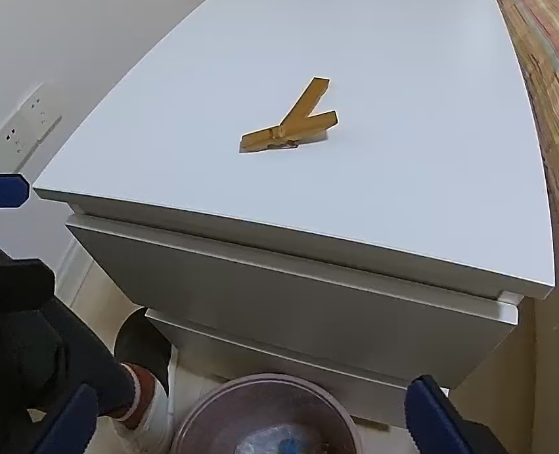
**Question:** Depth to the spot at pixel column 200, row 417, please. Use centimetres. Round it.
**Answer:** 42 centimetres

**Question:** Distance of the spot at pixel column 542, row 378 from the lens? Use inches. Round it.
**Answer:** 17 inches

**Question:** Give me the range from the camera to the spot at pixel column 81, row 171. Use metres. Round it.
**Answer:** 0.27 metres

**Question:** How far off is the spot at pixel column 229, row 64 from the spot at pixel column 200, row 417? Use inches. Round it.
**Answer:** 15 inches

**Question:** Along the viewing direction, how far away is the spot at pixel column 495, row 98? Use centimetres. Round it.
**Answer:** 25 centimetres

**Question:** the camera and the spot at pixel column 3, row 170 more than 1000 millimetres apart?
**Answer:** no

